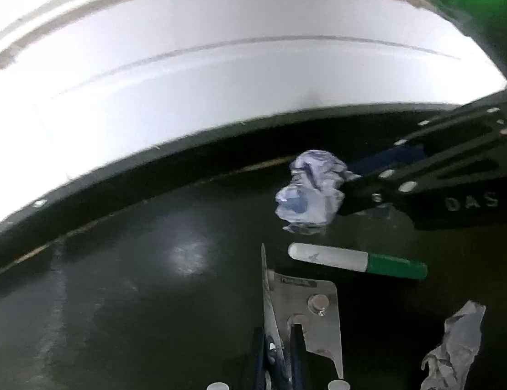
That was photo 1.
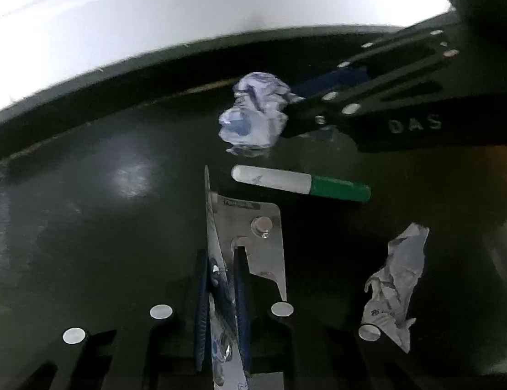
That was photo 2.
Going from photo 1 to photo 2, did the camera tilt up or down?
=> down
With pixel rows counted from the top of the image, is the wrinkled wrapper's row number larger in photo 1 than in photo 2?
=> yes
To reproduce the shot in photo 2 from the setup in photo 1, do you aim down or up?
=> down
